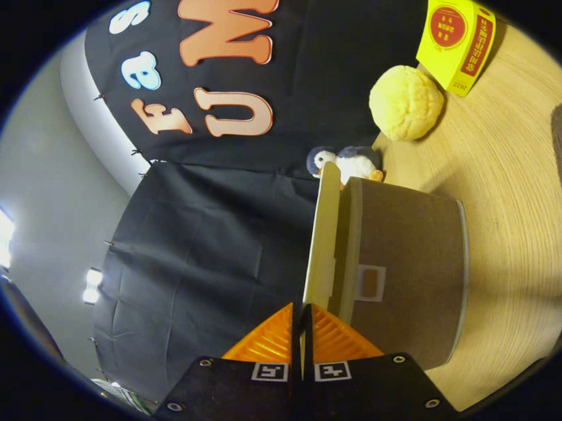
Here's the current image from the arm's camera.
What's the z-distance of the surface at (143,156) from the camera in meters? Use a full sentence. The distance between the camera and the surface at (143,156) comes out to 1.323 m.
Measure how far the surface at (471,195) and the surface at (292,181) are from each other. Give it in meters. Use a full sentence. A string stretched from the surface at (471,195) to the surface at (292,181) would measure 0.912 m.
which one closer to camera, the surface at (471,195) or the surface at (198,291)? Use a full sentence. Depth-wise, of the surface at (471,195) and the surface at (198,291), the nearer is the surface at (471,195).
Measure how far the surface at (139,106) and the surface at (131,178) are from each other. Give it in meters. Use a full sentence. The surface at (131,178) lies at a distance from the surface at (139,106) of about 1.409 m.
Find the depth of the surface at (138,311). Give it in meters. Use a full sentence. The distance between the lens and the surface at (138,311) is 0.792 m.
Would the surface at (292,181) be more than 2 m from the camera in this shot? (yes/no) no
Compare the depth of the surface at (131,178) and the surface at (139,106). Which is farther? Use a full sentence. Seen from the camera, of the surface at (131,178) and the surface at (139,106) the further one is the surface at (131,178).
